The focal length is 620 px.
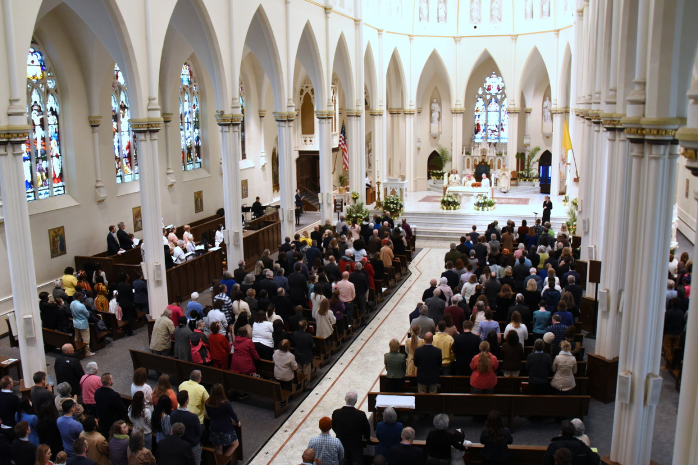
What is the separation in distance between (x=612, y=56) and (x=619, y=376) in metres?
6.16

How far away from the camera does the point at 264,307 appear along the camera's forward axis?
11.5m

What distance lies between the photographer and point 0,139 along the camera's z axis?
32.5 ft

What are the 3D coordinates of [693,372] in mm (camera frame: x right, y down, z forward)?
(2844, 1154, 5094)

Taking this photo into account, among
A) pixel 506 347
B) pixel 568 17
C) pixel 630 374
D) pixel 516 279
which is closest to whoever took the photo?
pixel 630 374

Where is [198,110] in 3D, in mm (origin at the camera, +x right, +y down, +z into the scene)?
(-5660, -4587, 23234)

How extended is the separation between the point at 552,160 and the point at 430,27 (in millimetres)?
8813

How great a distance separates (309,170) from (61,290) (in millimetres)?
20485

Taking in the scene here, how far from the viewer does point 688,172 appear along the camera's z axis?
2100cm

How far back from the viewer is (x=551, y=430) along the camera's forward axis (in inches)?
368

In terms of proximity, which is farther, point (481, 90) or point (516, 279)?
point (481, 90)

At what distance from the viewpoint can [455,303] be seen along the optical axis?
10.9m

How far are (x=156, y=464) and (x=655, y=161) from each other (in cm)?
670

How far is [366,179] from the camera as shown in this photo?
29.2 m

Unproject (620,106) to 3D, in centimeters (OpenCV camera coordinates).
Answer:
(429, -200, 974)

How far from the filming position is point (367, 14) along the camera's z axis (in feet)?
84.6

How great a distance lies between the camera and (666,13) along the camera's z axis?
6.55 meters

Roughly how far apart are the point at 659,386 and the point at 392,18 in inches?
947

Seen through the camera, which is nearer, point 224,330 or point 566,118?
point 224,330

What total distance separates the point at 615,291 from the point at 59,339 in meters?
10.3

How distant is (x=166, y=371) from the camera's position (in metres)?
10.6

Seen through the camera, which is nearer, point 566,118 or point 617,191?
point 617,191

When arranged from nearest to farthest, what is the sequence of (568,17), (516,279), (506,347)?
1. (506,347)
2. (516,279)
3. (568,17)
